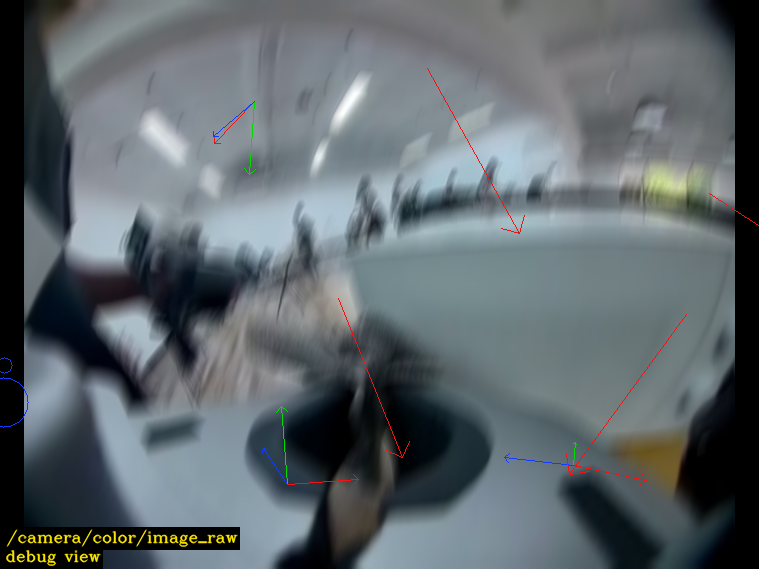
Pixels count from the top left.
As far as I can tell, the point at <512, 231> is 0.4 ft from the camera.
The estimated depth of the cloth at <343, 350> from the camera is 0.3 ft.
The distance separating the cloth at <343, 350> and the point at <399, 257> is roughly 0.3 ft.
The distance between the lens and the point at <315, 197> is 16.2 ft.
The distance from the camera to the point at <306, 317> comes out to 8.2 ft.
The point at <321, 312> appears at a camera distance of 8.5 ft.
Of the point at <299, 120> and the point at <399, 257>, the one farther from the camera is the point at <299, 120>.
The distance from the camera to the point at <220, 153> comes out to 9.4 ft.
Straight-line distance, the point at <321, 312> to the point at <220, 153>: 13.9 ft.
